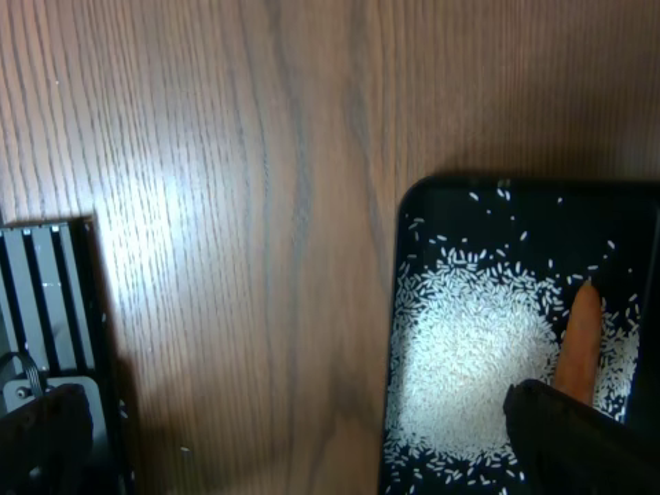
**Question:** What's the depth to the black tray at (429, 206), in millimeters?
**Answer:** 298mm

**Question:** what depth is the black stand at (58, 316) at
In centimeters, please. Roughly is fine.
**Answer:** 29cm

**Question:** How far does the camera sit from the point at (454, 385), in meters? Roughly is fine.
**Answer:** 0.32m

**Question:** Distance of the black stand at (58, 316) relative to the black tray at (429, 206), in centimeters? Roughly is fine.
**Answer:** 26cm

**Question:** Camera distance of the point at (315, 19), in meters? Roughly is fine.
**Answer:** 0.28m

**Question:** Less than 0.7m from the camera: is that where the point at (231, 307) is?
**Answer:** Yes

